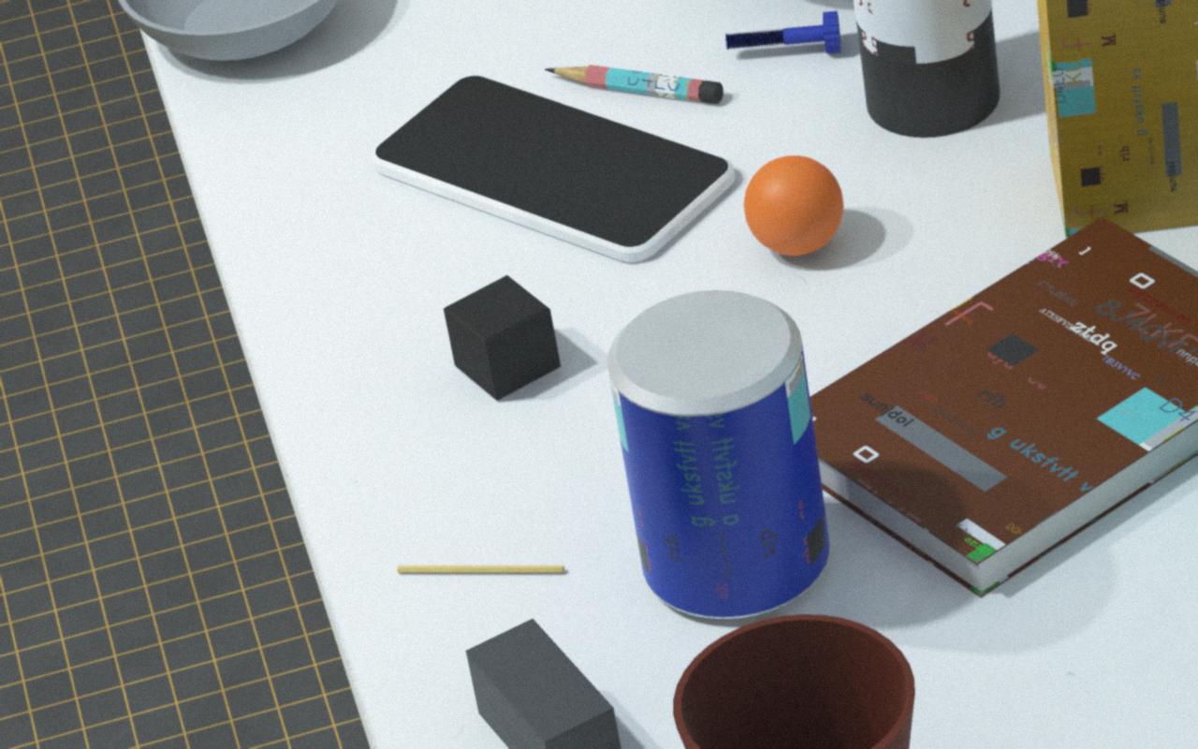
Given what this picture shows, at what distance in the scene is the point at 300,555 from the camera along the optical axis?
9.595ft

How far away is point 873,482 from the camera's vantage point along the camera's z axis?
163.1cm

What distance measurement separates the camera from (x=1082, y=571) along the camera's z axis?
5.251 ft

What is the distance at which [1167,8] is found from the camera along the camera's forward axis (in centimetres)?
169.3

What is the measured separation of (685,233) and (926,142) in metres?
0.118

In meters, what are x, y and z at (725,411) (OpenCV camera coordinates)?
(0.047, 0.014, 1.538)

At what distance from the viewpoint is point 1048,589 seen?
1595 millimetres

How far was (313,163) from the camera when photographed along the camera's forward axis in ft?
6.192

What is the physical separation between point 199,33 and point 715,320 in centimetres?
43.8

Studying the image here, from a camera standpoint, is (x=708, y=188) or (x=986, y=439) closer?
(x=986, y=439)

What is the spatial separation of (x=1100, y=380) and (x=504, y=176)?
12.46 inches

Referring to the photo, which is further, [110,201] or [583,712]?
[110,201]

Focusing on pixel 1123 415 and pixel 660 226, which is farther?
pixel 660 226

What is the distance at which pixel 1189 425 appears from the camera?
163.2 cm

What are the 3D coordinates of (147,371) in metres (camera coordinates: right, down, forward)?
(-0.338, -0.002, 3.117)

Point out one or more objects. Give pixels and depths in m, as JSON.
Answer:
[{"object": "block", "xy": [538, 694], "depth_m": 1.540}, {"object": "book", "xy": [1022, 408], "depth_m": 1.654}]

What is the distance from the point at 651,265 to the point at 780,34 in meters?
0.161

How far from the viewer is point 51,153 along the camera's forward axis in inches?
132.43
